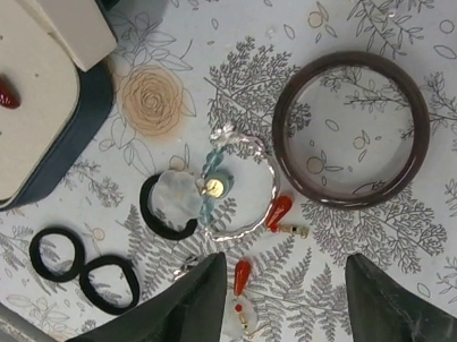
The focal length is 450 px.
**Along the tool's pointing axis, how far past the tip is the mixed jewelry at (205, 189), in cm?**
8.3 cm

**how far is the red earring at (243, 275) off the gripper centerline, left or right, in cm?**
Left 2.5 cm

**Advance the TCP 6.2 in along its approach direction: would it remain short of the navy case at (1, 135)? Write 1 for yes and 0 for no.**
0

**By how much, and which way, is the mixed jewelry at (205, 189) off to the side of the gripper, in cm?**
Left 4.5 cm

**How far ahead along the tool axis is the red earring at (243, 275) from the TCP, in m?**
0.050 m

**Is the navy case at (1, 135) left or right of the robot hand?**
Left

